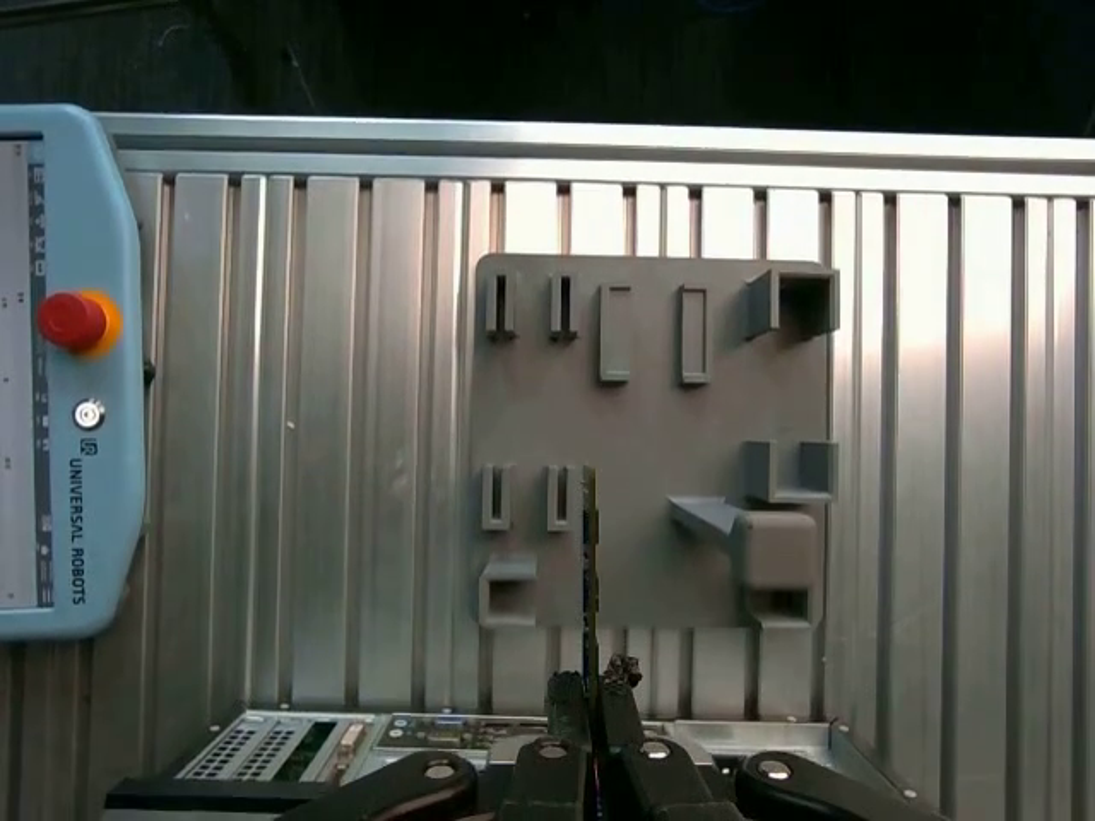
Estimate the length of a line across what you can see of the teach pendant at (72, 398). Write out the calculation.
Real size ≈ 28.9 cm
Edge pixels: (72, 106), (72, 637)
Size in pixels = 637 - 106 = 531 px
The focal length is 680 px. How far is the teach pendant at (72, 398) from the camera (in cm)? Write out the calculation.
Depth = focal length * real size / size in pixels = 680 * 28.9 / 531 = 37.0 cm
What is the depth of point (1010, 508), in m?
0.403
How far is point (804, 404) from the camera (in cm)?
39.8
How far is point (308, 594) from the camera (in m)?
0.398
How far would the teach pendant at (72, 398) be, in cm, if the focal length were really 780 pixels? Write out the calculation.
Depth = focal length * real size / size in pixels = 780 * 28.9 / 531 = 42.5 cm
